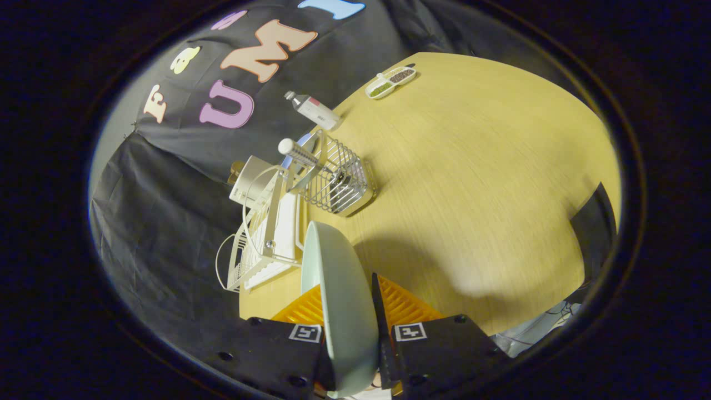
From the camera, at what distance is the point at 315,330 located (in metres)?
0.063

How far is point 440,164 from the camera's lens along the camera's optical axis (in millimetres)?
195

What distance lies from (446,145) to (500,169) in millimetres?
80

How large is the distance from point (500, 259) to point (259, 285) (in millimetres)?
590

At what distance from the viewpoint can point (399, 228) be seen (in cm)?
20.7

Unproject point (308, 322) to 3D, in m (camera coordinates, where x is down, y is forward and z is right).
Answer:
(0.070, 0.075, -0.028)

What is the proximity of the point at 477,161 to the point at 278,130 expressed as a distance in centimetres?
91.0

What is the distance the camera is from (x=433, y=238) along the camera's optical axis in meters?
0.172

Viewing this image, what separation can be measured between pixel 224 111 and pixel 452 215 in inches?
40.13

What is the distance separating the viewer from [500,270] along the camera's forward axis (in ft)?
0.364

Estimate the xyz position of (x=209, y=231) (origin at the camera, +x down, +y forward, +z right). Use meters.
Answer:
(0.155, 0.729, -0.831)

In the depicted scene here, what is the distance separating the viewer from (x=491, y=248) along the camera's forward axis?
0.125 metres

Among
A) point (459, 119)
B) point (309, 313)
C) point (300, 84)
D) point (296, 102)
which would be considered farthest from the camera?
point (300, 84)

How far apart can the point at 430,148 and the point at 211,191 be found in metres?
1.166

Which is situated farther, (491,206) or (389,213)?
(389,213)

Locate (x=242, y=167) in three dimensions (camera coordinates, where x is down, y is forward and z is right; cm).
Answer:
(-17.5, 57.7, -45.8)

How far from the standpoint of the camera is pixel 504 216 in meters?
0.125

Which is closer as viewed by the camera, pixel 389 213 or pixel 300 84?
pixel 389 213

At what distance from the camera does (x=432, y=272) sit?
0.157 m

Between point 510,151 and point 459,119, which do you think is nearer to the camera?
point 510,151

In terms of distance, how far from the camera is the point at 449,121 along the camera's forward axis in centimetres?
20.3

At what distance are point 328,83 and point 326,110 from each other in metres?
0.351

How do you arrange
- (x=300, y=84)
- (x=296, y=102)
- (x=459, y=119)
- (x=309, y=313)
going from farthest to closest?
(x=300, y=84), (x=296, y=102), (x=459, y=119), (x=309, y=313)
